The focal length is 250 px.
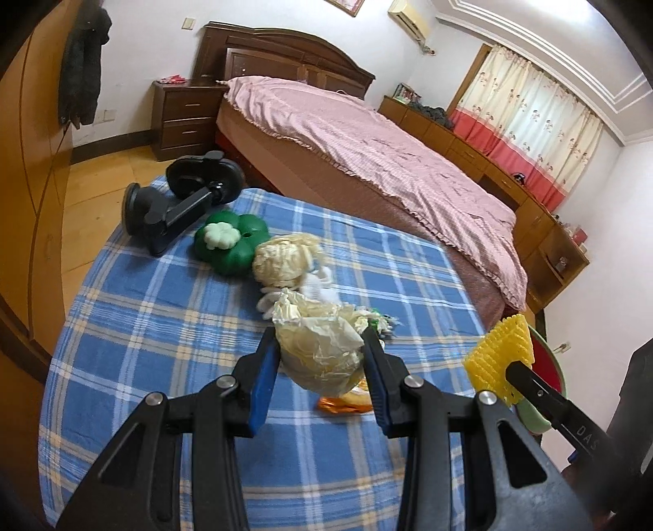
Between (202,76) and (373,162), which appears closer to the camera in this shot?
(373,162)

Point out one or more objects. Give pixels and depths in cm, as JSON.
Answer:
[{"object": "orange snack wrapper", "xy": [347, 402], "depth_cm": 18.7}, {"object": "nightstand", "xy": [186, 114], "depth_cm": 115.9}, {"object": "crumpled cream paper ball", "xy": [320, 353], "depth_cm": 9.8}, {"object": "blue plaid tablecloth", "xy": [163, 326], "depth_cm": 18.8}, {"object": "black suction-cup holder", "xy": [183, 204], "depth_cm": 24.0}, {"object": "green flower-shaped toy", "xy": [229, 242], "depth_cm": 23.7}]

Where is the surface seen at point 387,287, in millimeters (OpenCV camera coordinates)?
(87, 24, 338)

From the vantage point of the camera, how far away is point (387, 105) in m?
2.843

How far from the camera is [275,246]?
232 millimetres

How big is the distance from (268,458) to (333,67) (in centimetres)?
279.7

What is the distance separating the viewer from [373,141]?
130.9 cm

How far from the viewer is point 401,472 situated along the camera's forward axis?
6.56 inches

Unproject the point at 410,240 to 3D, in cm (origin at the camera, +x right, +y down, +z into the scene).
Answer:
(16.5, -5.6, 45.6)

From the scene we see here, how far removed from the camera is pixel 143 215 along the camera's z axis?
212 millimetres

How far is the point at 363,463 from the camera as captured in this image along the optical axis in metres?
0.167

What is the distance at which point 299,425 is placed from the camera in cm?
17.8

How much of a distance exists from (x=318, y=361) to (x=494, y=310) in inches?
34.93

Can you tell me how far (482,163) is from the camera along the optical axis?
2.363 metres

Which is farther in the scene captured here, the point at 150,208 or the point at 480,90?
the point at 480,90

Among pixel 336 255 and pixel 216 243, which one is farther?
pixel 336 255

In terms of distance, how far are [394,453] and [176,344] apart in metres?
0.220

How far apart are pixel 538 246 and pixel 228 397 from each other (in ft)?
10.006
